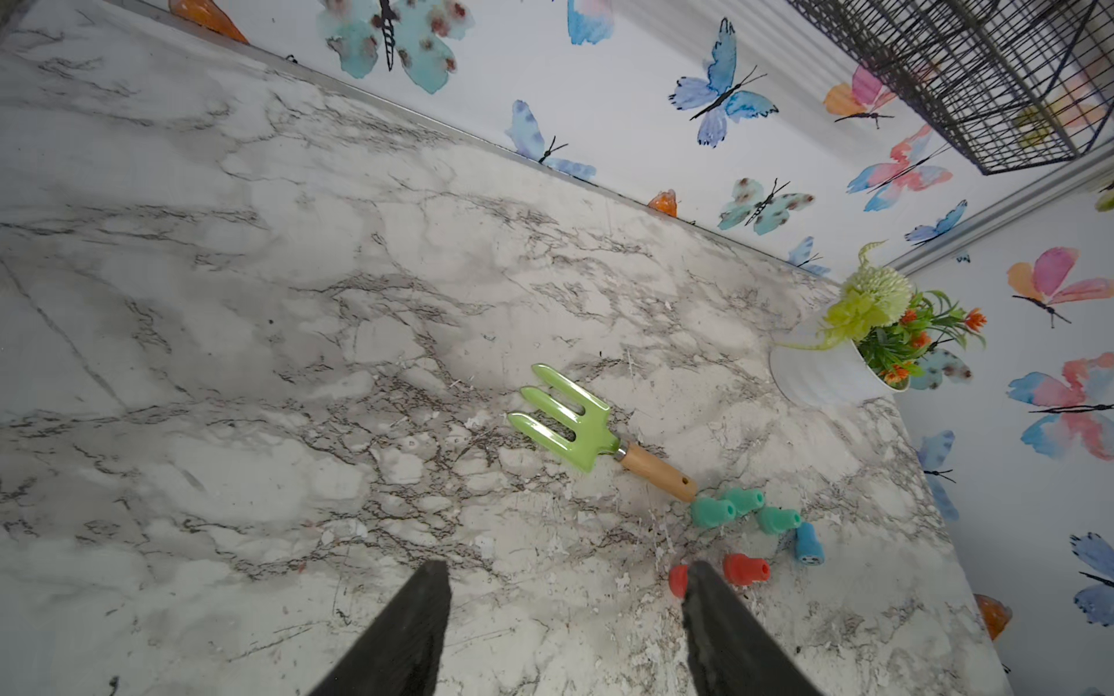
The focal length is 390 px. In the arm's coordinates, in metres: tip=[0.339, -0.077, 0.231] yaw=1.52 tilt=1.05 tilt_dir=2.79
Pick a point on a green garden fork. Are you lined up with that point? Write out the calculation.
Green garden fork: pixel (593, 441)
Where the gripper would land if lowered straight down: (413, 583)
Offset right in the picture ≈ 0.141 m
Offset up in the picture ≈ 0.110 m
Picture right, in the arm's axes = (cos(yaw), sin(yaw)) = (cos(1.52), sin(1.52)) = (0.051, 0.999)
Picture up, in the arm's axes = (-sin(yaw), cos(yaw)) = (-0.999, 0.051)
Move = offset right × picture right + offset up × picture up = 0.141 × (0.051, 0.999) + 0.110 × (-0.999, 0.051) = (-0.103, 0.146) m
Target = tip + move = (0.339, -0.077) + (-0.103, 0.146) = (0.236, 0.069) m
Distance to move = √((-0.103)² + 0.146²) = 0.179 m
Lined up (within 0.02 m)? 0.179 ≥ 0.02, so no
